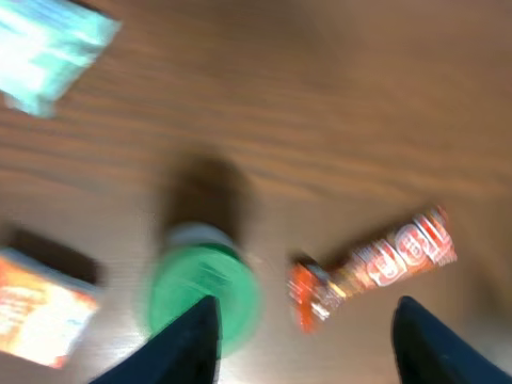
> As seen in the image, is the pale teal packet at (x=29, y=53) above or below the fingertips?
above
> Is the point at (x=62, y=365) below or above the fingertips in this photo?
below
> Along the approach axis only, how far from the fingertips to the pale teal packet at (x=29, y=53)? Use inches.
roughly 6.8 inches
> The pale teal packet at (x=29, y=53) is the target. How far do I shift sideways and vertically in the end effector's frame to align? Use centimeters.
18.2 centimeters left and 5.5 centimeters up
